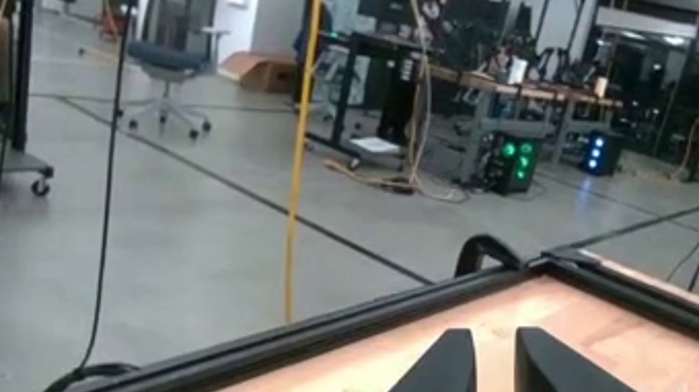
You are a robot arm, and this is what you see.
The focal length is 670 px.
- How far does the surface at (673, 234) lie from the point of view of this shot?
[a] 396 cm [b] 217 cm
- [a] 396 cm
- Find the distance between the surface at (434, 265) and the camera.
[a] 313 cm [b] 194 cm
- [a] 313 cm
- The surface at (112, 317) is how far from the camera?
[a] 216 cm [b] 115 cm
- [a] 216 cm
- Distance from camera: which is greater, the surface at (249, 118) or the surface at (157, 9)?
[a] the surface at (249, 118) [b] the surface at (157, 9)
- [a] the surface at (249, 118)
